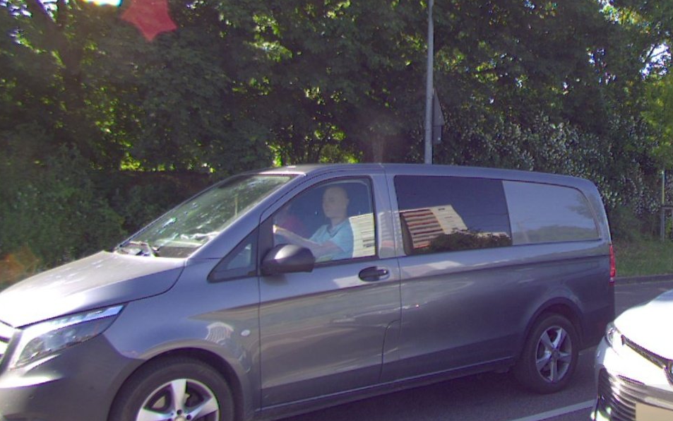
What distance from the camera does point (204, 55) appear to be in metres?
13.1

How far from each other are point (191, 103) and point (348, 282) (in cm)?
863

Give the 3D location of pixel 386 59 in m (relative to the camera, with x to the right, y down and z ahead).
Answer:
(0.99, -2.80, 13.57)

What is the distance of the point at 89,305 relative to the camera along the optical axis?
399 centimetres

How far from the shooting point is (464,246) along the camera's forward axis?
5.12 metres

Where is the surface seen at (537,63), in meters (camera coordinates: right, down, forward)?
(4.31, -3.02, 14.55)

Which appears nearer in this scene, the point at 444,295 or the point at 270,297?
the point at 270,297

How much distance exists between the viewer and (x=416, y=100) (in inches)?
575

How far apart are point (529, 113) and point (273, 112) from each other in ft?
24.7

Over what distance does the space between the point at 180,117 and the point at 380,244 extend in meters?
8.84

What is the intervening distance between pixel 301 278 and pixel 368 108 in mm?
11304

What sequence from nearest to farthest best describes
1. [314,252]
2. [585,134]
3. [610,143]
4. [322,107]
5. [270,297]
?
[270,297] < [314,252] < [322,107] < [585,134] < [610,143]

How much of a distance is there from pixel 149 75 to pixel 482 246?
838cm

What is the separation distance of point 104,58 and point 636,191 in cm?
1778

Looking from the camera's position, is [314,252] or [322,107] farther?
[322,107]

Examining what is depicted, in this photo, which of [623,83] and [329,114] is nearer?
[329,114]

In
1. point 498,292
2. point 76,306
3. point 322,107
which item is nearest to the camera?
point 76,306

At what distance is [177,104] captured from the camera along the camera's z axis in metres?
12.5

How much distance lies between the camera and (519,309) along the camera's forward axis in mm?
5515

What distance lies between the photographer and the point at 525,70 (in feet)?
47.6

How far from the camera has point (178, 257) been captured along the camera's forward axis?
14.3 feet

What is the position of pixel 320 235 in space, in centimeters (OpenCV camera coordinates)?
(-11, 18, 533)

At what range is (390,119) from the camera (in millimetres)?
15063
